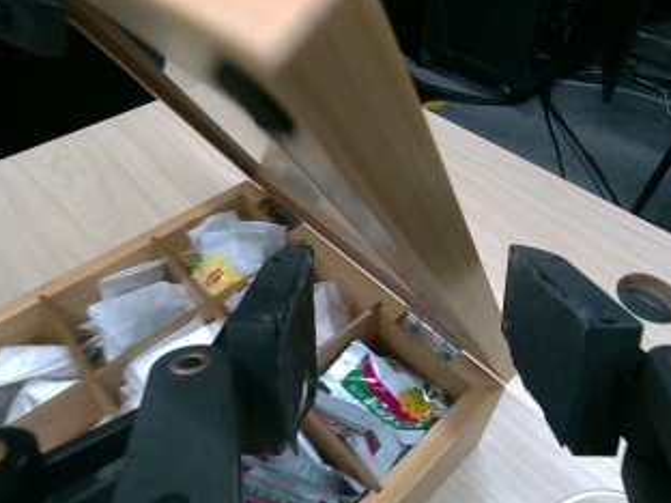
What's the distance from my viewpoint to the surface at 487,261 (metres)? 0.383
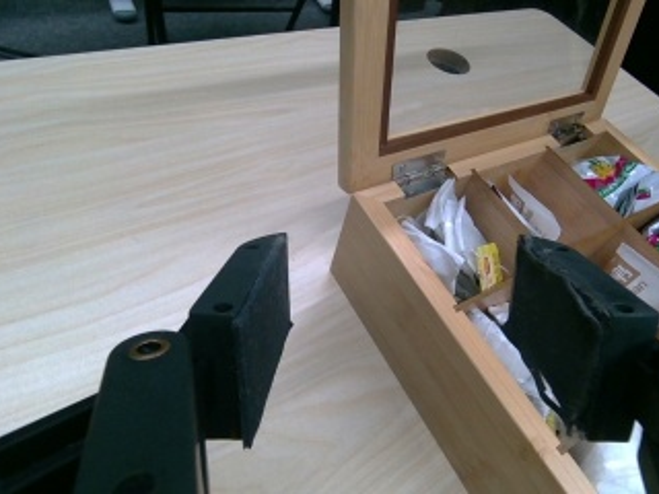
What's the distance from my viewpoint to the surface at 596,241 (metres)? 0.252
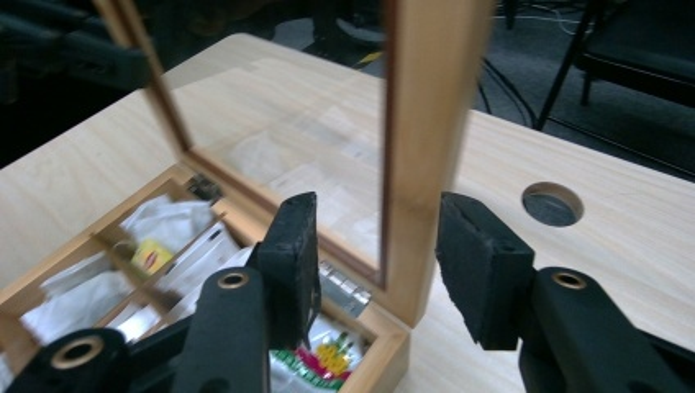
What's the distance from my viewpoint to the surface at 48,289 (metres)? 0.235
